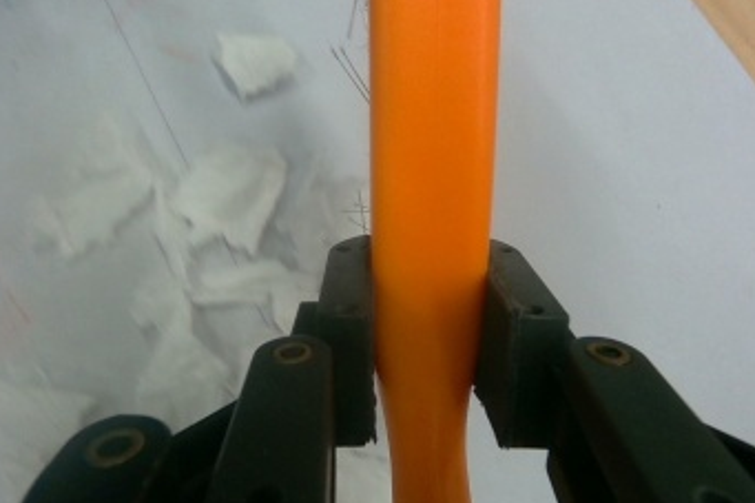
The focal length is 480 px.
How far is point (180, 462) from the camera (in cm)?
6.2
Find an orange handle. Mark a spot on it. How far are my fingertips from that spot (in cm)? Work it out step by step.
Where the fingertips would meet: pixel (415, 277), depth ≈ 11.2 cm
Orange handle: pixel (432, 21), depth ≈ 7.6 cm
Forward = object depth − fingertip depth = 7.6 − 11.2 = -3.6 cm
Right of the fingertips ≈ 0.0 cm
Down from the fingertips ≈ -4.3 cm
Straight-line distance = √(forward² + right² + down²) = √((-3.6)² + 0.0² + (-4.3)²) = 5.6 cm
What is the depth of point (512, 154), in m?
0.243
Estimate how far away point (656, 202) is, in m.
0.246
